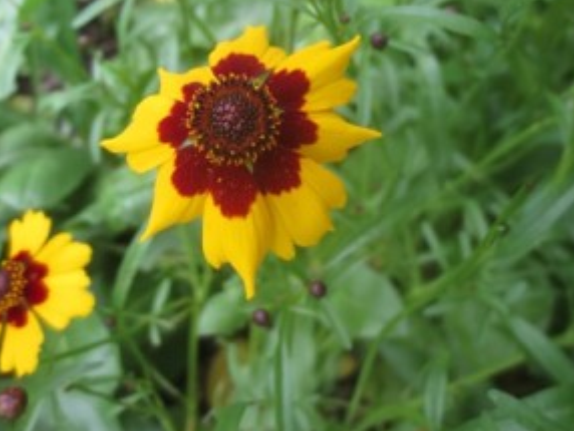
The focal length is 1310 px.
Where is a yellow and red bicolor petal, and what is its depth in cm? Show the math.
Position in the image: (237, 241)
Edges: (209, 197), (253, 293)
Size in pixels = √((253 - 209)² + (293 - 197)²) = 106 px
Physical size ≈ 1.3 cm
Distance = focal length × physical size / size in pixels = 1310 × 1.3 / 106 = 16.1 cm
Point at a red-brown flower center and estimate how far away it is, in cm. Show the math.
Position in the image: (233, 121)
Edges: (189, 137), (275, 105)
Size in pixels = √((275 - 189)² + (137 - 105)²) = 92 px
Physical size ≈ 1.2 cm
Distance = focal length × physical size / size in pixels = 1310 × 1.2 / 92 = 17.1 cm
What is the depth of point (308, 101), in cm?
16.4
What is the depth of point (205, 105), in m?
0.167
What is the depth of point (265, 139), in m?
0.165
